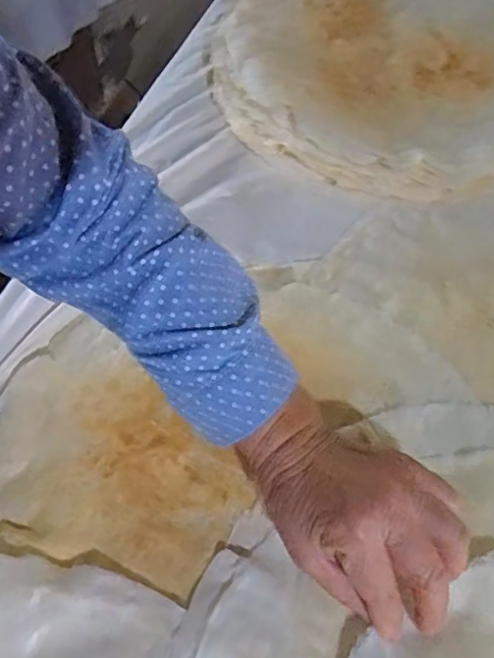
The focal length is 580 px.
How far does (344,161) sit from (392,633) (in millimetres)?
389

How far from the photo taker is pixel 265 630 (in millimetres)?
346

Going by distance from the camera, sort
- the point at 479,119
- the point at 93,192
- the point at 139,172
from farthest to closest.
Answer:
the point at 479,119 > the point at 139,172 > the point at 93,192

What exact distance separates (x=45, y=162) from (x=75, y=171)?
16mm

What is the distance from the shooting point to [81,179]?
284 millimetres

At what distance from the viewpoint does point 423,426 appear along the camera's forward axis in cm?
41.8

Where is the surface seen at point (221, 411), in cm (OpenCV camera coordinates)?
(-1.5, 4.8, 34.9)

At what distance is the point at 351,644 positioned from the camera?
0.338 m

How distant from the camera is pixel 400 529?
317mm

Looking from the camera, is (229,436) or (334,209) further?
(334,209)

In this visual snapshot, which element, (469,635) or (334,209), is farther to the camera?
(334,209)

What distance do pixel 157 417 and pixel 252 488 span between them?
0.086 metres

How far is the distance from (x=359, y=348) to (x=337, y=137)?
0.205m

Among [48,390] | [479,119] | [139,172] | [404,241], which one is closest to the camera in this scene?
[139,172]

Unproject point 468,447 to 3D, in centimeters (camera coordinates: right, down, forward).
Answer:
(15.3, 8.1, 40.9)

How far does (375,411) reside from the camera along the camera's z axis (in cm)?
42.8

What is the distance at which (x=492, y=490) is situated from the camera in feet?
1.270

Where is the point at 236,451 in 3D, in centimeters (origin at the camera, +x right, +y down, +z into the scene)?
(-0.8, 8.6, 41.7)

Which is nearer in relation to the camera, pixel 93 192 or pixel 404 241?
pixel 93 192

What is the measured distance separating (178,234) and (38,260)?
0.259 ft

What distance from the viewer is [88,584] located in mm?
358

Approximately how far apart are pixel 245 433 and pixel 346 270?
0.719 feet

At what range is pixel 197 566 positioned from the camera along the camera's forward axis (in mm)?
377
